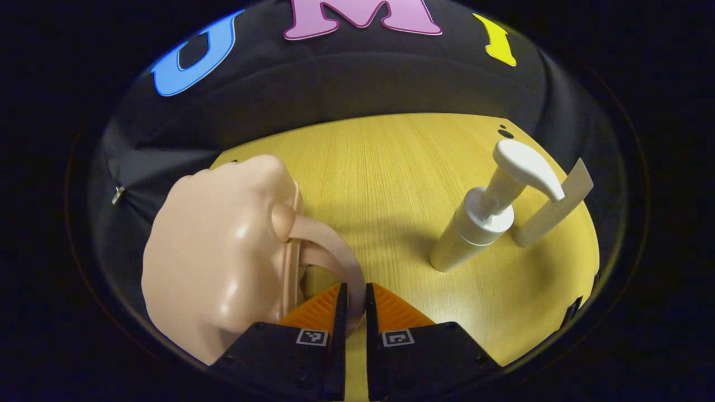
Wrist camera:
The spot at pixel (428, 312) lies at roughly 0.161 metres from the camera.
